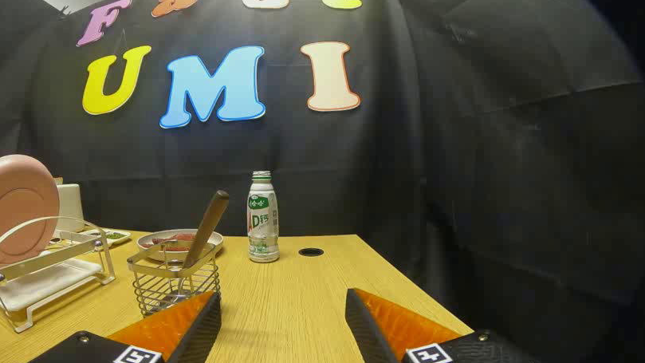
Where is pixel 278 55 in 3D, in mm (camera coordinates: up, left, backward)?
(469, 128, -746)

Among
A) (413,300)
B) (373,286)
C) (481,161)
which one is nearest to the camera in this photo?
(413,300)

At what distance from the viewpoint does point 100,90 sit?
25.05 inches

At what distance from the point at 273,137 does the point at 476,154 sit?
1.813 feet

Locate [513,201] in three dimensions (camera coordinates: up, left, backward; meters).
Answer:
(-0.042, -0.409, -0.442)

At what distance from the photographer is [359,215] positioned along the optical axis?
767 millimetres

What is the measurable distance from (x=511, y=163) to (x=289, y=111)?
0.613 meters

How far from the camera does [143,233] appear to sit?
644 millimetres

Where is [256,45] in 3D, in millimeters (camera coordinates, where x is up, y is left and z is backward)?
(518, 202, -736)

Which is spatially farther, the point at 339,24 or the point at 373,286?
the point at 339,24

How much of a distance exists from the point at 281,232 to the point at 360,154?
1.155 ft

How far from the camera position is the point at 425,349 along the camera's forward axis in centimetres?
7.0

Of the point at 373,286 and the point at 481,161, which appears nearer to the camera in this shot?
the point at 373,286

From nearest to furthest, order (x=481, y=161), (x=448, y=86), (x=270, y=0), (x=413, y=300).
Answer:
1. (x=413, y=300)
2. (x=481, y=161)
3. (x=448, y=86)
4. (x=270, y=0)

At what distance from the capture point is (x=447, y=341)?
0.235ft

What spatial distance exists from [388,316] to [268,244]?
414 millimetres

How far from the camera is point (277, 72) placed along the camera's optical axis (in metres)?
0.743

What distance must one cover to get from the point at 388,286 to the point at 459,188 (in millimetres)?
392

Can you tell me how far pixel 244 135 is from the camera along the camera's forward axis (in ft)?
2.367

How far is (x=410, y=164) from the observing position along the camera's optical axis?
79.7 centimetres

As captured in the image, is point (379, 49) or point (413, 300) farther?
point (379, 49)

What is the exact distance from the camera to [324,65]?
765 mm

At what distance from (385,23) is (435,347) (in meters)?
1.058
